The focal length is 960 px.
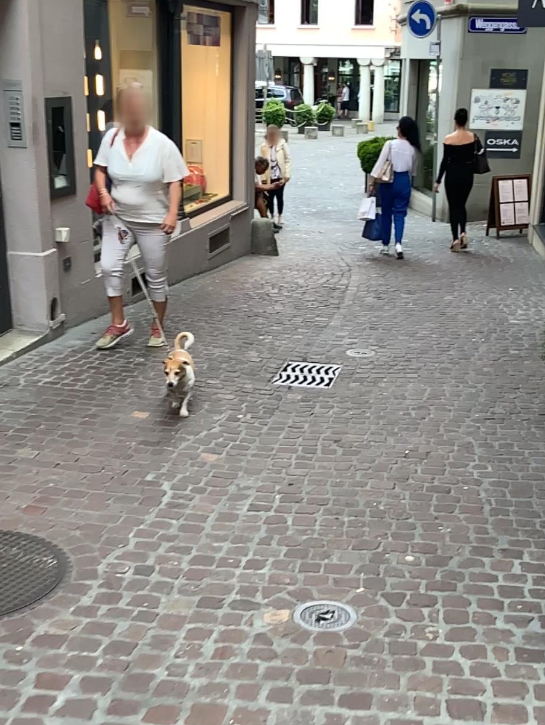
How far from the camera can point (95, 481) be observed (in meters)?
4.16

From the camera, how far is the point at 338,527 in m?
3.75

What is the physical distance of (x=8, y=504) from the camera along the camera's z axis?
3901mm

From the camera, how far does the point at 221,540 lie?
143 inches

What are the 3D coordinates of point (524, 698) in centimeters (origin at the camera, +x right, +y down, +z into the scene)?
(68, 91, 255)

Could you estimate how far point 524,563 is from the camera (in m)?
3.39

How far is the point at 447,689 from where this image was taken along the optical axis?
2611mm

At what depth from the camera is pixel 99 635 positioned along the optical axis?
2936 millimetres

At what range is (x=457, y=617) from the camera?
9.90 feet

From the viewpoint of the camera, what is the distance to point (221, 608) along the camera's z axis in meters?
3.11
